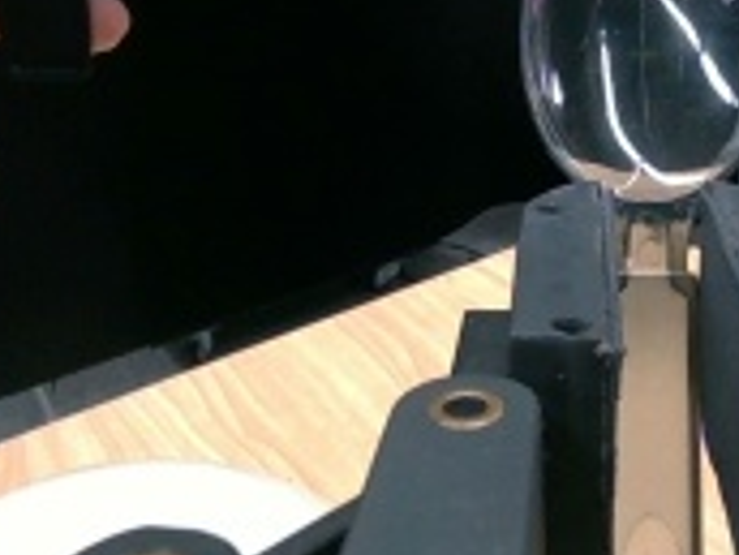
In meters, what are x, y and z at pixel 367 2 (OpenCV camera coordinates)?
(-0.001, -0.465, 1.586)

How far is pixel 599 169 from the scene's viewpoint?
0.09m

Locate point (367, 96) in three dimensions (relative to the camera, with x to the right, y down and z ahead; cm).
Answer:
(0.1, -31.5, 164.8)

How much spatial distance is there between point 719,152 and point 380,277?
172.7 centimetres

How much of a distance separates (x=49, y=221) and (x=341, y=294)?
0.51 meters

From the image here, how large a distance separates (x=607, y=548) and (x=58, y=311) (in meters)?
1.56

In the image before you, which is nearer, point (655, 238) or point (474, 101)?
point (655, 238)

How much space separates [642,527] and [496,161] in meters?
1.77

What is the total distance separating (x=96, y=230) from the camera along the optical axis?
1.54 metres

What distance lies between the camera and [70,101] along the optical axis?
57.43 inches

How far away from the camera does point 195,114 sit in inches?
60.70

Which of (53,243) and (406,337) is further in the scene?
(53,243)

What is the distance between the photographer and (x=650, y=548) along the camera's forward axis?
8.0cm

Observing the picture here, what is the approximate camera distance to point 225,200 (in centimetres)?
161.1

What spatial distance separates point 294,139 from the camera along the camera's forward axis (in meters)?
1.62

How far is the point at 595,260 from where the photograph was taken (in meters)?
0.08

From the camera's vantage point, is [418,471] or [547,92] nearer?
[418,471]

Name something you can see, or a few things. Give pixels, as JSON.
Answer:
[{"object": "clear plastic spork", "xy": [646, 45]}]
